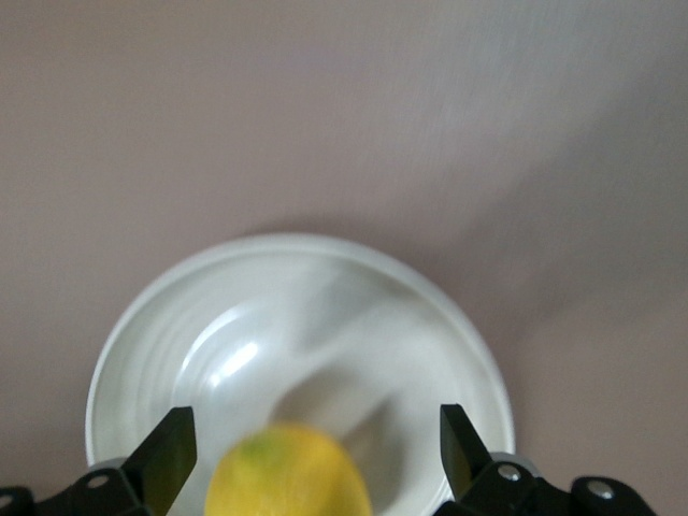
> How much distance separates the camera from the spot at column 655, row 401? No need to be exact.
The depth is 20 cm.
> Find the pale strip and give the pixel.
I'd need a view that shows the pale strip, and this one doesn't.
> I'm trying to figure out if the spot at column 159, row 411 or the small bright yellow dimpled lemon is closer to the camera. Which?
The small bright yellow dimpled lemon is the nearer one.
